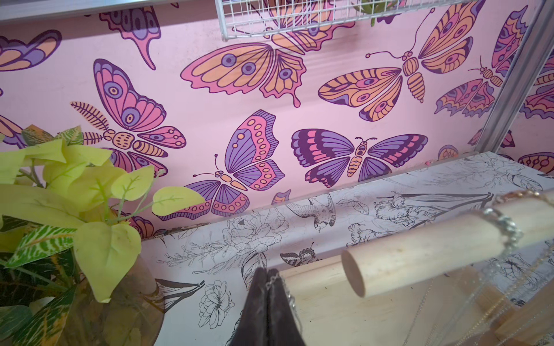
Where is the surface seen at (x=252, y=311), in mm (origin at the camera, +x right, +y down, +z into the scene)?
(-5, 46, 67)

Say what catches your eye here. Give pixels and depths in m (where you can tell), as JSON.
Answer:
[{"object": "round wooden crossbar", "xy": [420, 248], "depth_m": 0.075}, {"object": "thin silver chain necklace", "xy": [291, 300]}]

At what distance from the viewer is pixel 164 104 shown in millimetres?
348

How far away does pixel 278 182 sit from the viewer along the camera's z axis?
1.533 ft

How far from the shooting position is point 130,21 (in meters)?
0.291

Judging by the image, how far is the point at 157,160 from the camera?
0.385 m

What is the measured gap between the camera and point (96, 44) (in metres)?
0.295

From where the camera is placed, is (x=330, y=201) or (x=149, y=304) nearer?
(x=149, y=304)

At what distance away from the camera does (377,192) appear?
17.98 inches

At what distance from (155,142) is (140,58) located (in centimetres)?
13.3

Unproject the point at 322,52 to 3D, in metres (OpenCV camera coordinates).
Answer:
(0.103, -0.204, 0.362)

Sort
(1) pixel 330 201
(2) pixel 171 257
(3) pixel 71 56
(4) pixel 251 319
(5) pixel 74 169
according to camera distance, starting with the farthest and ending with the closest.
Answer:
(1) pixel 330 201
(2) pixel 171 257
(3) pixel 71 56
(5) pixel 74 169
(4) pixel 251 319

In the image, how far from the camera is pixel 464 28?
398 millimetres

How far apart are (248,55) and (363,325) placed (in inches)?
16.68

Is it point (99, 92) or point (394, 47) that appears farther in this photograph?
point (394, 47)

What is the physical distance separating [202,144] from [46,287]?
266mm

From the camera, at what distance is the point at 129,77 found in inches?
12.65

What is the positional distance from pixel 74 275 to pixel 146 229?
26.4 cm
